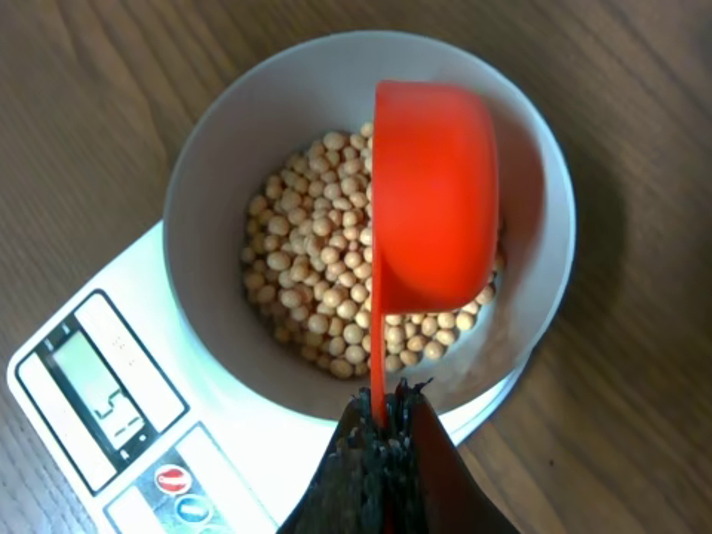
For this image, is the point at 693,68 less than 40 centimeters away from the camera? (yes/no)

yes

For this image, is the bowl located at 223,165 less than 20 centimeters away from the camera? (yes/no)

yes

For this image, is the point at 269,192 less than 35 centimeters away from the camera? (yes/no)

yes

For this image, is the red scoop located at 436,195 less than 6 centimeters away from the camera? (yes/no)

no

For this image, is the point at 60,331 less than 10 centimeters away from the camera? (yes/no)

no

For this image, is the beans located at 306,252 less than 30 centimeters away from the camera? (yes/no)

yes

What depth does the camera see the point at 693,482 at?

roughly 18.9 centimeters

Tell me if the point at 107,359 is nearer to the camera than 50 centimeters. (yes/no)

yes

